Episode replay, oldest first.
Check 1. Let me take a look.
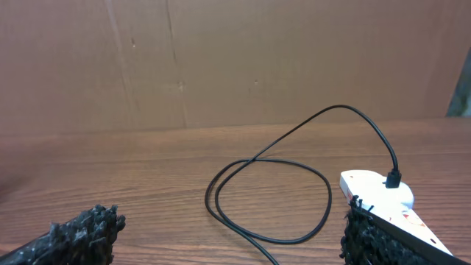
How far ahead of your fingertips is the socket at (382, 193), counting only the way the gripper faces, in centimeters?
Approx. 16.0 cm
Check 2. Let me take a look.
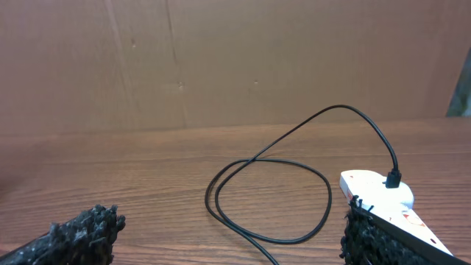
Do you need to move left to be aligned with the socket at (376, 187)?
No
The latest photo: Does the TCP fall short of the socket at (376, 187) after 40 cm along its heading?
No
